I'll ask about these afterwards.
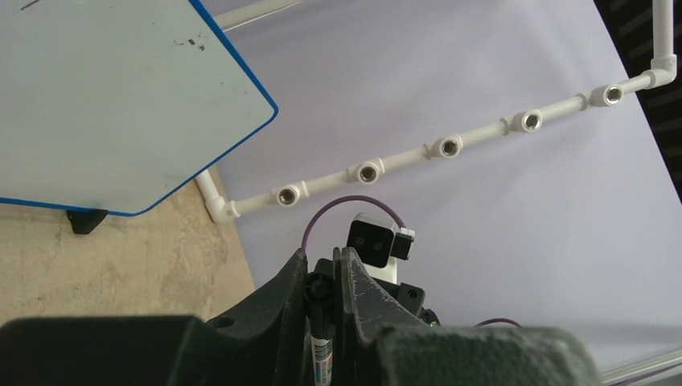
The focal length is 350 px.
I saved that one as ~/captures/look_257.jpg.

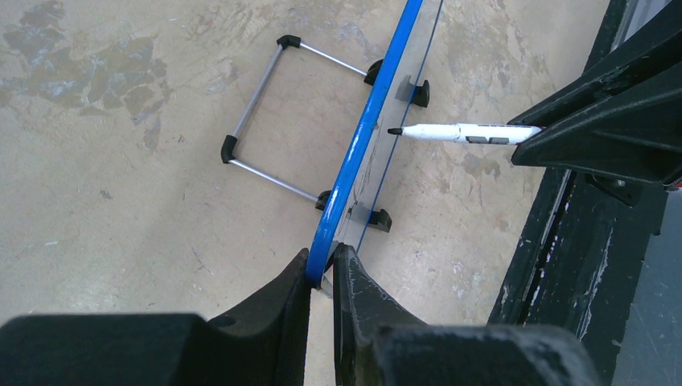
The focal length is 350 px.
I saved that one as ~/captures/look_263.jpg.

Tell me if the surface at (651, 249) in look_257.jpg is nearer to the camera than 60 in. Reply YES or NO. YES
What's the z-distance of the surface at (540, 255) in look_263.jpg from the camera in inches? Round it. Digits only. 15
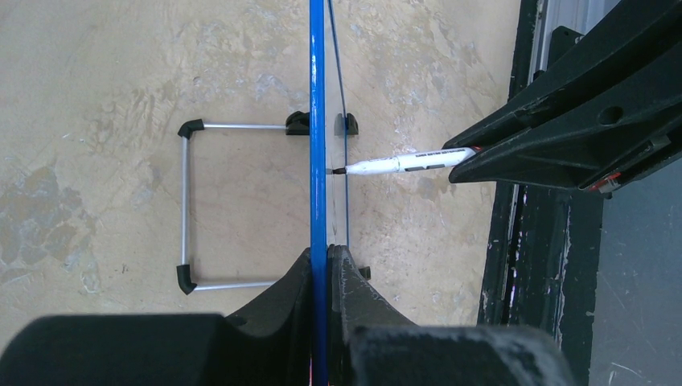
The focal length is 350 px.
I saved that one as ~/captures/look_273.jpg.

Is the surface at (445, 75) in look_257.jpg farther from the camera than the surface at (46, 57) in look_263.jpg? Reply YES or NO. YES
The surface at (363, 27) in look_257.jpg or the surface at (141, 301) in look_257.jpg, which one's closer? surface at (141, 301) in look_257.jpg
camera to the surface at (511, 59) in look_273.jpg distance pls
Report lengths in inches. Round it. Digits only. 17
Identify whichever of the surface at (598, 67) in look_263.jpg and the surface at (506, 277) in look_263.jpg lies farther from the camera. surface at (506, 277) in look_263.jpg
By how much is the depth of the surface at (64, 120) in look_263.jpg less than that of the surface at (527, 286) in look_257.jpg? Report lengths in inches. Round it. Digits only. 17
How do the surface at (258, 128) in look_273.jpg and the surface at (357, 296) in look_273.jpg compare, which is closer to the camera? surface at (357, 296) in look_273.jpg
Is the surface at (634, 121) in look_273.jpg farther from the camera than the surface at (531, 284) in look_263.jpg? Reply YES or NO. NO
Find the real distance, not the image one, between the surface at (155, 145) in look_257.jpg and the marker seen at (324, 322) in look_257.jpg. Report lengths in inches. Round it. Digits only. 11
